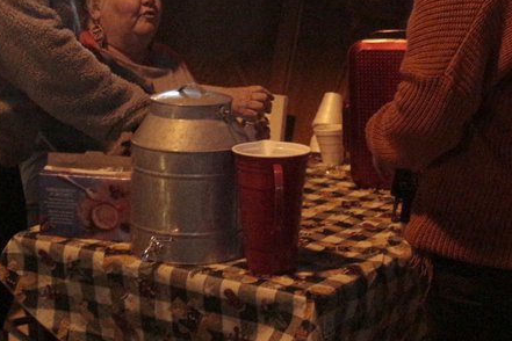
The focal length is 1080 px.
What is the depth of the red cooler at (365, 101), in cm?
231.8
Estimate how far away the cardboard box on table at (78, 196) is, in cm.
203.7
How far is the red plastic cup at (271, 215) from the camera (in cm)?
176.7
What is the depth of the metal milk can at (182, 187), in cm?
182.7
